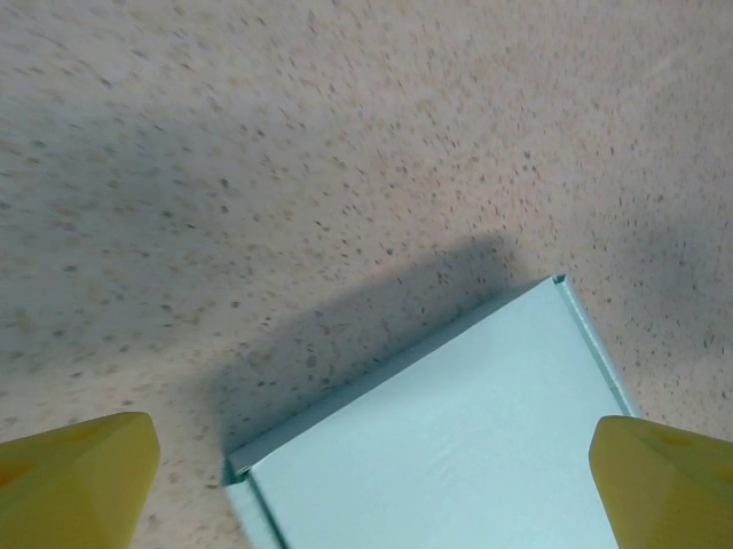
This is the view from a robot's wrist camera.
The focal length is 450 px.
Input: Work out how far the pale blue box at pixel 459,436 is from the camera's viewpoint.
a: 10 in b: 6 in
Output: b
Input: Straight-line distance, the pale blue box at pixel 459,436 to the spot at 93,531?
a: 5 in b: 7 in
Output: a
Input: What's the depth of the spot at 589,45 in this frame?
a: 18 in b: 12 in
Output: b
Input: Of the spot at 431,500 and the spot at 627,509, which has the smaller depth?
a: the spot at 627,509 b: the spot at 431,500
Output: a
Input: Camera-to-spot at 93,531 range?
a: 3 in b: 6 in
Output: a
